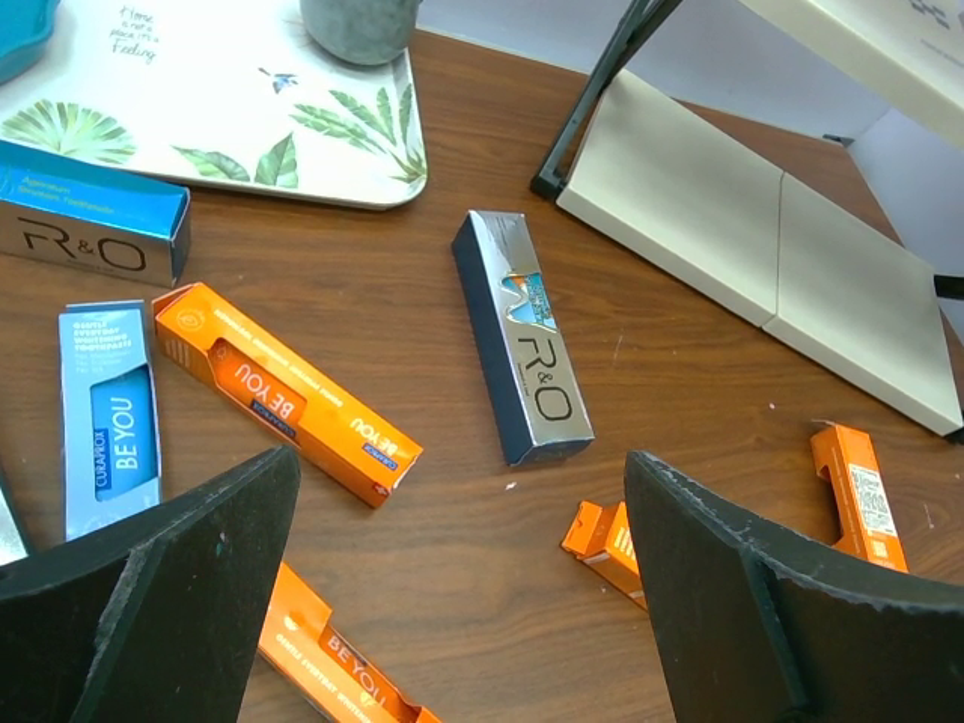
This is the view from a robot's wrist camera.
How long is the orange box at (205, 335) in reality? No need to be exact. -> 7 in
Compute the depth of the orange box at (205, 335) in camera coordinates. No need to be exact. -> 13 in
teleop here, will the orange box at (205, 335) fit between the pads at 0.9 in open? Yes or no? -> no
What distance separates the slanted light blue box at (112, 443) from the orange box at (205, 335)? No need to be exact. -> 3 in
